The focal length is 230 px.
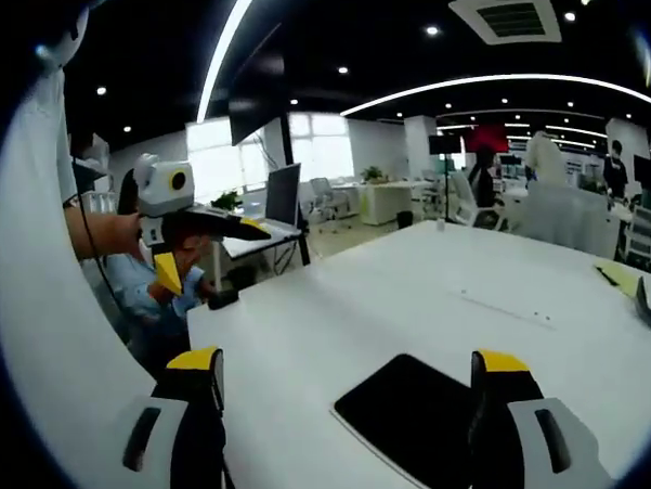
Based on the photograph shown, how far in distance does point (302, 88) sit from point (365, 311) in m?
4.453

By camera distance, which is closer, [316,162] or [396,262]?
[396,262]

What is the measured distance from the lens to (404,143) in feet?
20.758

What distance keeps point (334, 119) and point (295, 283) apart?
5.707 metres

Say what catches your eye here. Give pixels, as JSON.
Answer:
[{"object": "mirror", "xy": [415, 420]}]

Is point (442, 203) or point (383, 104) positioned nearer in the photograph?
point (442, 203)

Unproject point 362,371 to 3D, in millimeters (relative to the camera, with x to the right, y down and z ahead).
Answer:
(58, 206, 329)

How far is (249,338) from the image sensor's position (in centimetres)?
44.9

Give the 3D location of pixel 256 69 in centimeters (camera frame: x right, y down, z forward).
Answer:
(-28.0, -68.4, 67.5)

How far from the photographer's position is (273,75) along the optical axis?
59.1 cm

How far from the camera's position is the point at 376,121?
5841mm

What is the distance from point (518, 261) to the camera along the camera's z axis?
554 millimetres

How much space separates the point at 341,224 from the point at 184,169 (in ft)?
13.934

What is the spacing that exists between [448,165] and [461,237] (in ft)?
10.623

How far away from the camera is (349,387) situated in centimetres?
30.0

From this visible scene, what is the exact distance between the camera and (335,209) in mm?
4483

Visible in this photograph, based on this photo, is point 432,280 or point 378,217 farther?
point 378,217

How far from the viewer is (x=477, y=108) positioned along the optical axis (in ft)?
13.641
